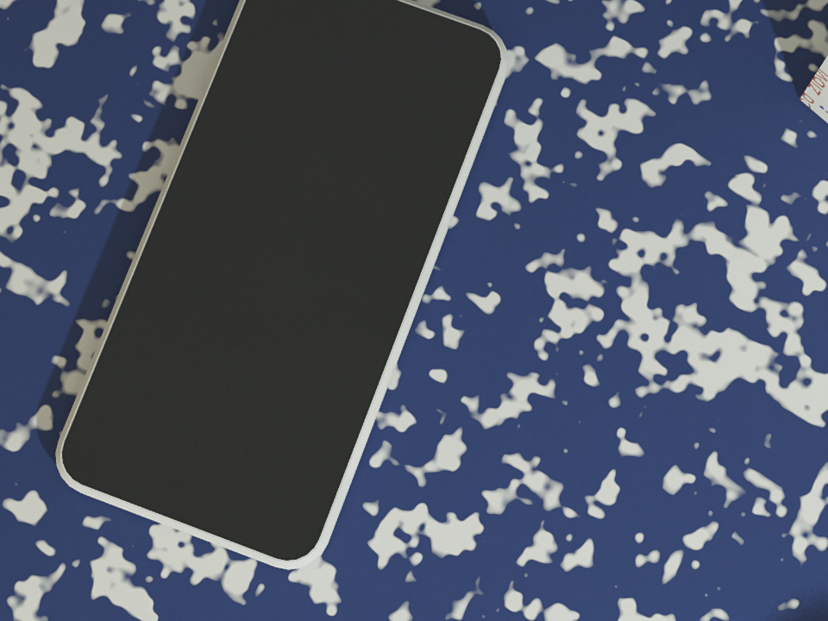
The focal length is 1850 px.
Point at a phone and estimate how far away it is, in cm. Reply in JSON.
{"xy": [283, 271], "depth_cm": 49.2}
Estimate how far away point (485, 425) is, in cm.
49.2
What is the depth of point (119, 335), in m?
0.49
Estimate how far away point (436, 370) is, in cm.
49.5
